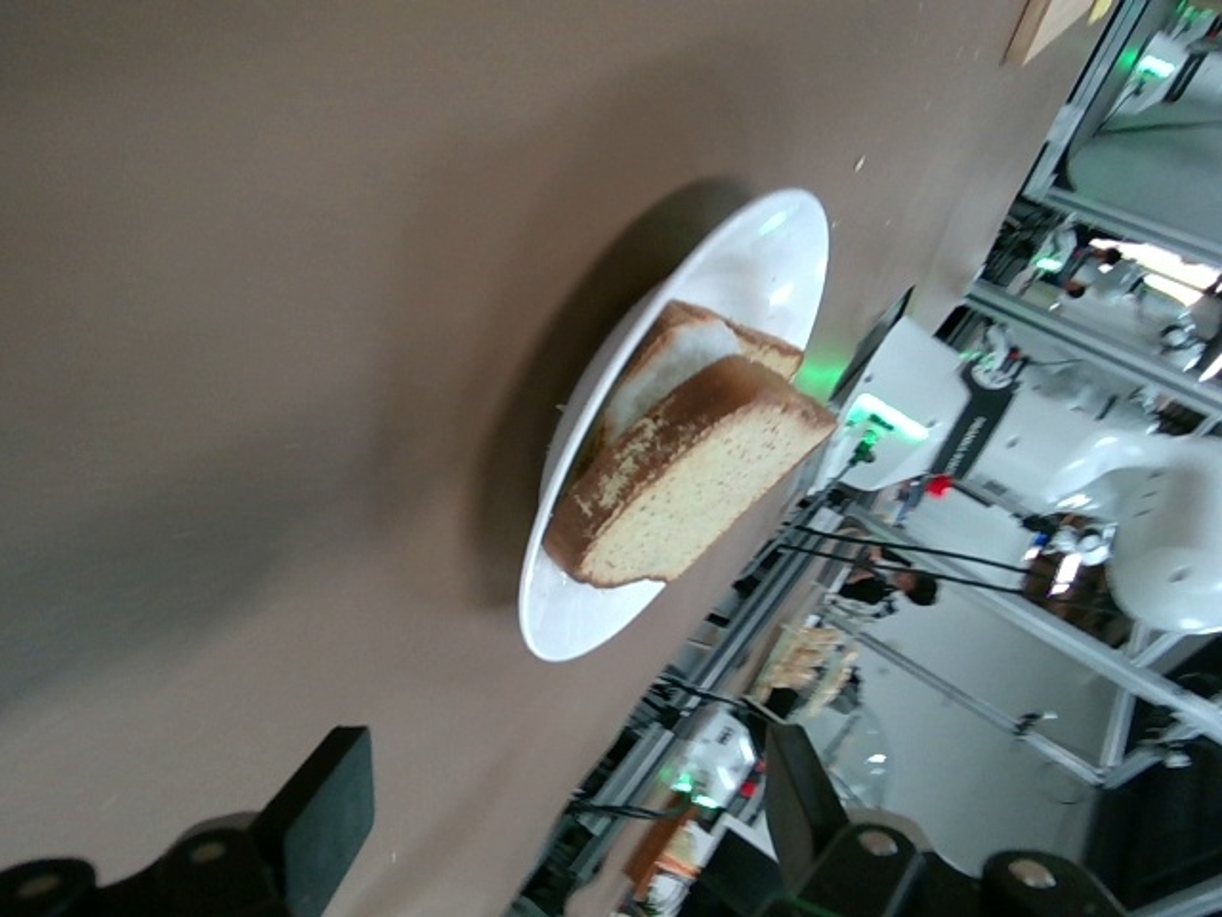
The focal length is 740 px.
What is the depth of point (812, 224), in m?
0.309
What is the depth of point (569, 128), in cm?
20.0
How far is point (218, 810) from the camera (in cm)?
22.4
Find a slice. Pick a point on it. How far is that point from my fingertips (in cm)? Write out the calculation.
Where the fingertips would meet: at (570, 747), depth ~ 16.4 cm
Slice: at (659, 491), depth ~ 24.9 cm
Ahead = object depth - fingertip depth = 24.9 - 16.4 = 8.5 cm
Right of the fingertips ~ 2.5 cm
Down from the fingertips ~ -5.4 cm
Distance = sqrt(ahead**2 + right**2 + down**2) = sqrt(8.5**2 + 2.5**2 + (-5.4)**2) = 10.4 cm
